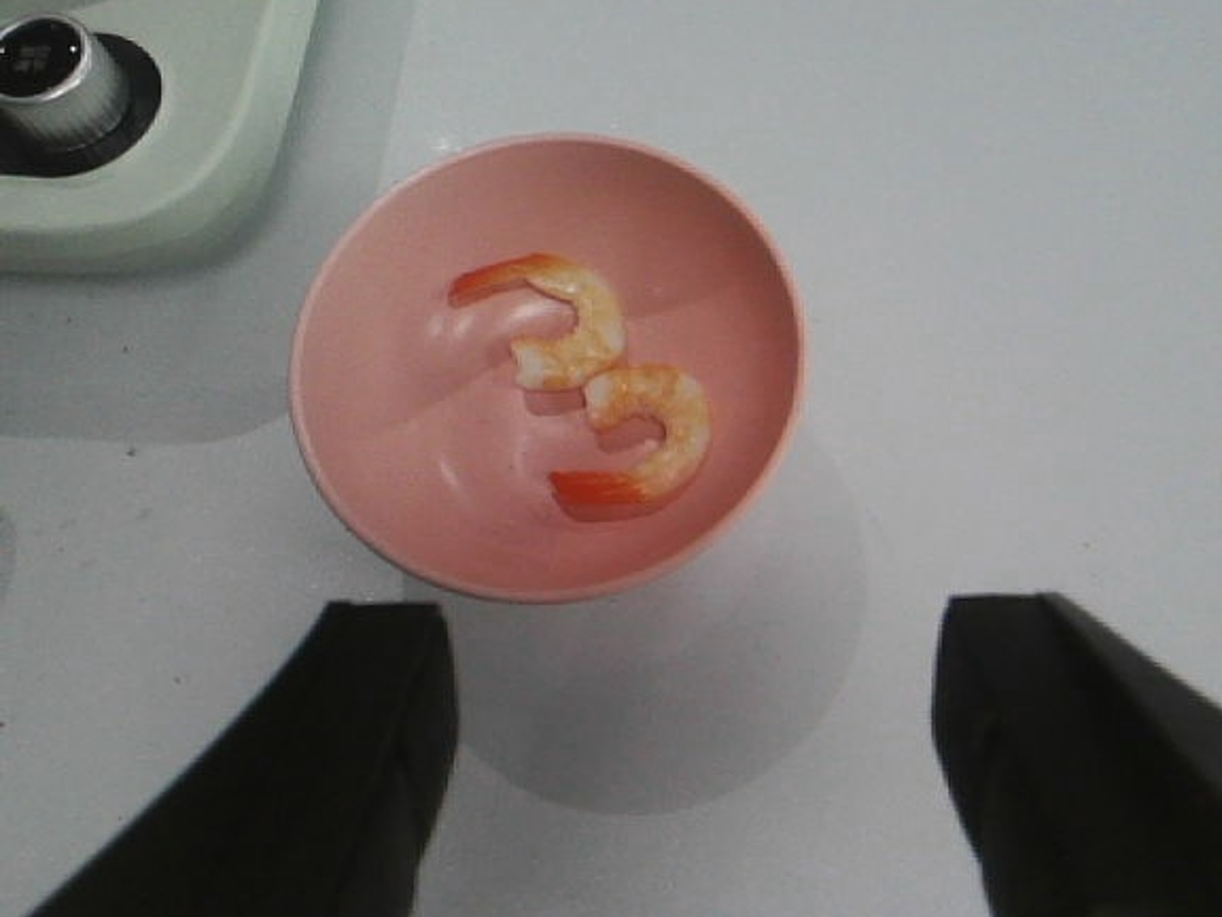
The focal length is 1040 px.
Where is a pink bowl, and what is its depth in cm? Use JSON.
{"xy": [431, 455], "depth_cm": 30.9}
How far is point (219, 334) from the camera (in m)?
0.343
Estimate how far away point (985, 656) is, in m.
0.099
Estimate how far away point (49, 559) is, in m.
0.313
